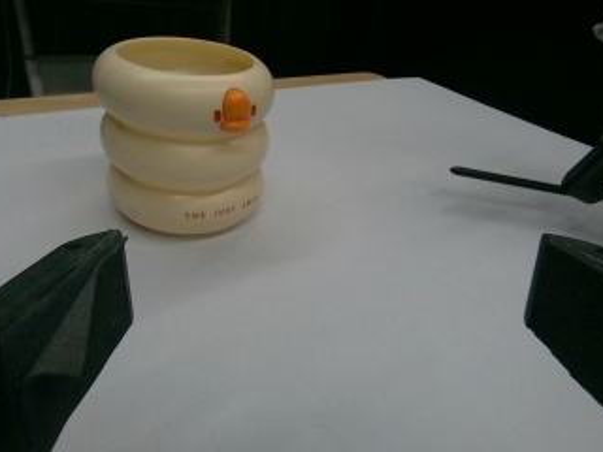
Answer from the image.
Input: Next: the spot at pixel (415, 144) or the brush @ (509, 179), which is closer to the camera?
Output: the brush @ (509, 179)
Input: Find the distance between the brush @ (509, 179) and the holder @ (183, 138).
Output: around 10.5 inches
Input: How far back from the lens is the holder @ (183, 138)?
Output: around 8.4 inches
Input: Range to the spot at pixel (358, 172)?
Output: around 14.7 inches
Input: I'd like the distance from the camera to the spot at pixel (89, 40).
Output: around 59.9 inches
